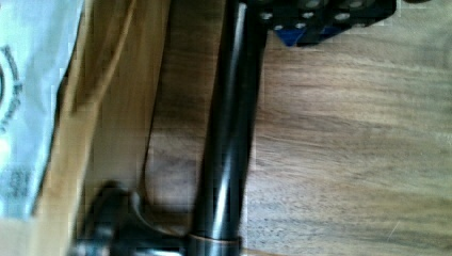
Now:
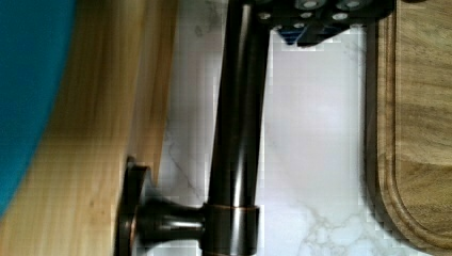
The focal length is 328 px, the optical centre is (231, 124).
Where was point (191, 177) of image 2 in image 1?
out of view
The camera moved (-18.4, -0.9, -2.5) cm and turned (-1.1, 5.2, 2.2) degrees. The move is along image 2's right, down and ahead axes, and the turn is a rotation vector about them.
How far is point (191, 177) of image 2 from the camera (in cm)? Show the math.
Match in image 1: out of view, so can't triangulate
Depth by eye ≈ 21.6 cm
